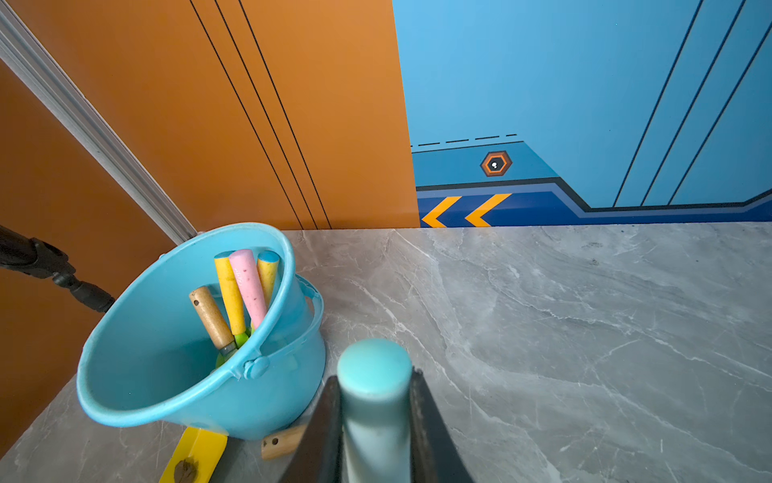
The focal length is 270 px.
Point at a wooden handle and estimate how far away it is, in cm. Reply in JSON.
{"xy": [202, 299], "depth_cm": 34.2}
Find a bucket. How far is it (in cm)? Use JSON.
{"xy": [146, 366], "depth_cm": 29.7}
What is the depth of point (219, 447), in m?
0.324
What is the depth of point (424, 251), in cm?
49.0
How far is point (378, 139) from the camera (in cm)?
45.2
